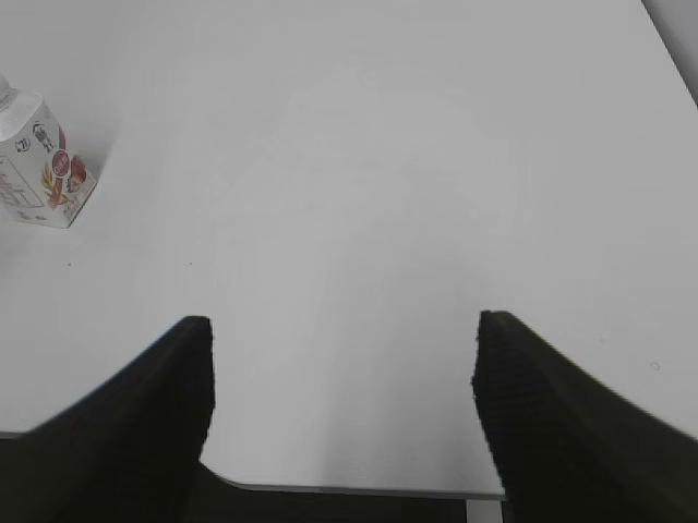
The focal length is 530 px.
depth check: the spot at pixel [228, 122] vs the spot at pixel [159, 333], which is farther

As for the spot at pixel [228, 122] and the spot at pixel [159, 333], the farther away is the spot at pixel [228, 122].

Is distance camera to the spot at pixel [472, 330] smaller than 48cm?

Yes

If you stretched a string from the spot at pixel [674, 374] straight to the spot at pixel [168, 293], how long would it be in cm?

The spot at pixel [168, 293] lies at a distance from the spot at pixel [674, 374] of about 35.1cm.

From this vantage point, how far off is the spot at pixel [218, 217] in cm?

Seen from the camera, the spot at pixel [218, 217] lies at a depth of 43.8cm.

What depth does the camera see the spot at pixel [168, 293] at in cm?

The camera is separated from the spot at pixel [168, 293] by 39.7cm.

